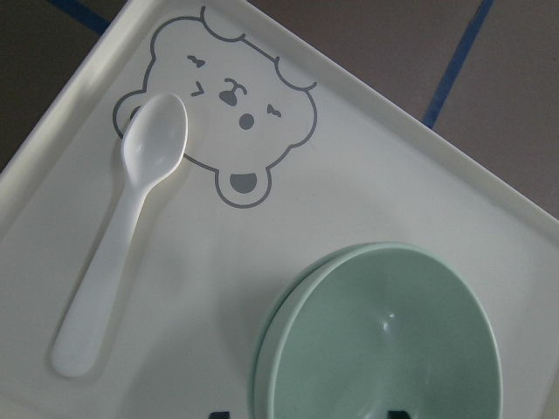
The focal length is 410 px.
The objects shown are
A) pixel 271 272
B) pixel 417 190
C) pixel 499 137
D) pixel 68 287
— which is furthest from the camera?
pixel 499 137

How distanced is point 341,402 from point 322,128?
0.553 feet

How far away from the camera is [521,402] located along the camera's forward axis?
28.3cm

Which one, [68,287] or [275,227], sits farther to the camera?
[275,227]

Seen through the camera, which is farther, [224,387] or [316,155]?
[316,155]

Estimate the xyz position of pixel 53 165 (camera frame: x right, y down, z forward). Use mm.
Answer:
(-124, -25, 222)

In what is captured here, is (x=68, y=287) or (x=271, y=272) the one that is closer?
(x=68, y=287)

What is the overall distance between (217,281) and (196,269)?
1.4 centimetres

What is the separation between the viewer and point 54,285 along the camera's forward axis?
21.6 cm

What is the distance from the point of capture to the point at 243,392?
0.236 metres

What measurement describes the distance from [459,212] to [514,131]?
83mm

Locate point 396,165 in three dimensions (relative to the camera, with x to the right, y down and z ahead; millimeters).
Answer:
(79, -32, 276)

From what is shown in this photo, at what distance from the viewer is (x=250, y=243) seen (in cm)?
24.5

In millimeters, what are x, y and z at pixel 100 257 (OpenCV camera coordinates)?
(-97, 24, 218)

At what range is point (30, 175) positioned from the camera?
21.6 cm

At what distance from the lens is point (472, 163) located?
282 millimetres

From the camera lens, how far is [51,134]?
219mm

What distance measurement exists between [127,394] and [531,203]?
0.294 meters

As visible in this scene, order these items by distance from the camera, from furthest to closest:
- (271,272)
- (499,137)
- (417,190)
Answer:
(499,137), (417,190), (271,272)

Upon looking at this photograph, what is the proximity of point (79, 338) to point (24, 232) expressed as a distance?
0.207ft

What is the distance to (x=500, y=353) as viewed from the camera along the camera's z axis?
11.12 inches

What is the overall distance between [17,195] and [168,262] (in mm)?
85

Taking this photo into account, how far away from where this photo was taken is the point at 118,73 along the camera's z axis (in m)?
0.235
